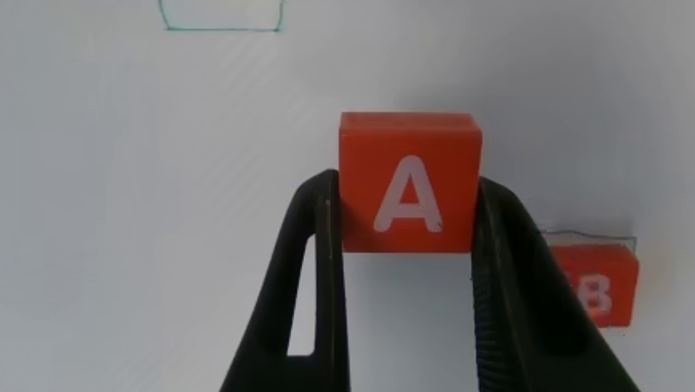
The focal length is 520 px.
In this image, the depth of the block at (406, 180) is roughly 4in.
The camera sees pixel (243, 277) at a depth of 8in.
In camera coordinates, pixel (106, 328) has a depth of 9in.
